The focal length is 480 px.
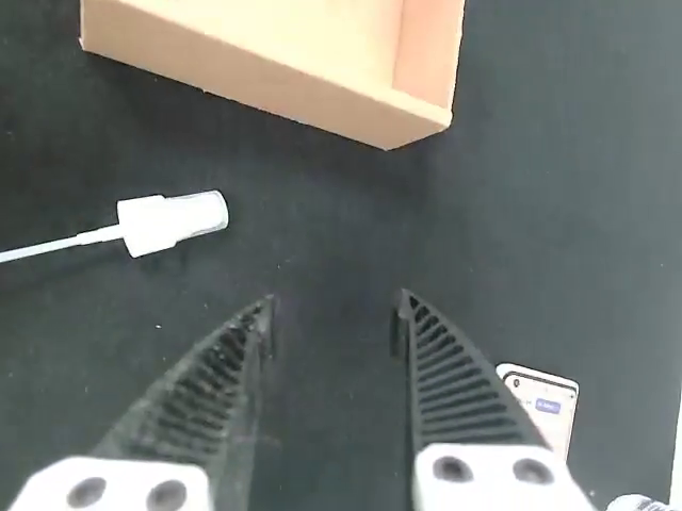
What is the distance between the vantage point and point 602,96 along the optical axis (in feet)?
1.10

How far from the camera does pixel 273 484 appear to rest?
228 millimetres

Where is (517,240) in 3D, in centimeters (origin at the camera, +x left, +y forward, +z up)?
(-10.3, 29.5, 1.0)

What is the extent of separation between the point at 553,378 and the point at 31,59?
1.047 feet

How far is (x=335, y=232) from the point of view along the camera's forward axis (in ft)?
0.79

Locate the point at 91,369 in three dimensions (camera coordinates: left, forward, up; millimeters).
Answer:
(102, 191, -45)

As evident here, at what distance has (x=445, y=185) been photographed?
0.894ft

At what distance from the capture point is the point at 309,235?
0.768ft

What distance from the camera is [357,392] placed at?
244 mm

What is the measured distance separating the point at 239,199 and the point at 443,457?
16.1 cm

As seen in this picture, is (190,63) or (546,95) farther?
(546,95)

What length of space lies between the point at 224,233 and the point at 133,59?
0.261 ft

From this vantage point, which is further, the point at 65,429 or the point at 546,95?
the point at 546,95

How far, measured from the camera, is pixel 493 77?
11.53 inches

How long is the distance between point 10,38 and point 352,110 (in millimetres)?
137

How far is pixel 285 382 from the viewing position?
232mm
